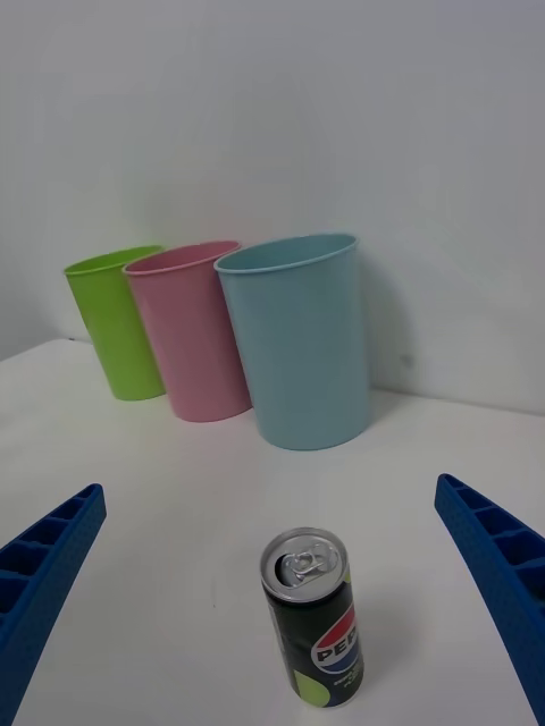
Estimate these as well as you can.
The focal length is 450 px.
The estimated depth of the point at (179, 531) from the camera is 44 cm.
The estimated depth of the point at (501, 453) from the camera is 46 cm.
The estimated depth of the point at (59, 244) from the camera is 93 cm.
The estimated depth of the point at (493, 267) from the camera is 47 cm.
